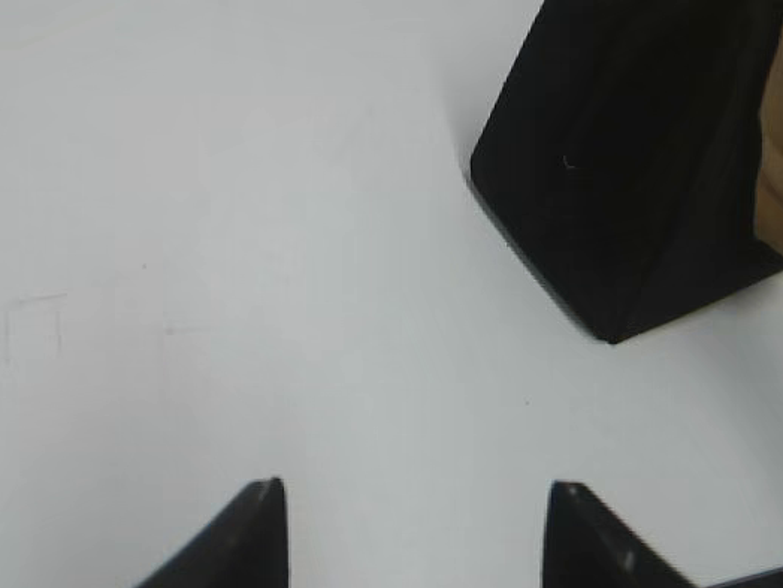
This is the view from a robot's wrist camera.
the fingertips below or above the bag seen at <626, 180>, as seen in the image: below
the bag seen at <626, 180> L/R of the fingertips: right
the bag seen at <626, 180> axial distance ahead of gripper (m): 0.275
